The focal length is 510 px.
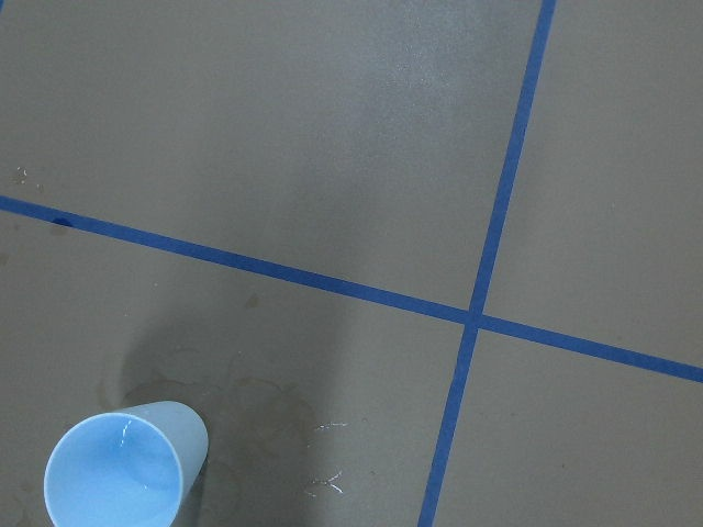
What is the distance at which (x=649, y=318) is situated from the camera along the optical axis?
35.3 centimetres

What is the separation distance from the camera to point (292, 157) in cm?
36.3

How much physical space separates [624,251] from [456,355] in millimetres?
139

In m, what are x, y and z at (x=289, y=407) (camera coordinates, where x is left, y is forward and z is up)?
(0.043, 0.353, -0.102)

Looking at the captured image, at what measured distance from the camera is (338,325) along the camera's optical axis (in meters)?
0.356

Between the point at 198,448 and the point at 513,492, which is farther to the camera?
the point at 513,492

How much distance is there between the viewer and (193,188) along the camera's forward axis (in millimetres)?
363

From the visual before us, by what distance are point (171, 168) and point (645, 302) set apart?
1.141 ft

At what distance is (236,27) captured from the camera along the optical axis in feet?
1.209

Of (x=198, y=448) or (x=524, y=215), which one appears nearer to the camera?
(x=198, y=448)

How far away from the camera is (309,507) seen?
0.350 metres

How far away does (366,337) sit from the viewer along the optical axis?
356 millimetres

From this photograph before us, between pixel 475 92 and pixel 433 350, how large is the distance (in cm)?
18.6

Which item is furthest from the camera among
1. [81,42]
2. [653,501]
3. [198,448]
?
[81,42]

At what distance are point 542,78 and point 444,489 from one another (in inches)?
11.73

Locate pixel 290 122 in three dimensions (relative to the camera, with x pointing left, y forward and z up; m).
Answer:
(0.044, 0.364, 0.100)

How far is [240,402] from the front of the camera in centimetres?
35.4

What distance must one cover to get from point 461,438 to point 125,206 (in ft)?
0.946

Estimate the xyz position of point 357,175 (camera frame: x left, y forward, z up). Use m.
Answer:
(-0.004, 0.362, 0.062)

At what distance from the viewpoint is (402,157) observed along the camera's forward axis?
362 millimetres

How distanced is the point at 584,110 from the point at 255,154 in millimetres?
237

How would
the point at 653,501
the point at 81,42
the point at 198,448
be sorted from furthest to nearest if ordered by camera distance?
1. the point at 81,42
2. the point at 653,501
3. the point at 198,448

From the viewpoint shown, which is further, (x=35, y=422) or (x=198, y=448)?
(x=35, y=422)
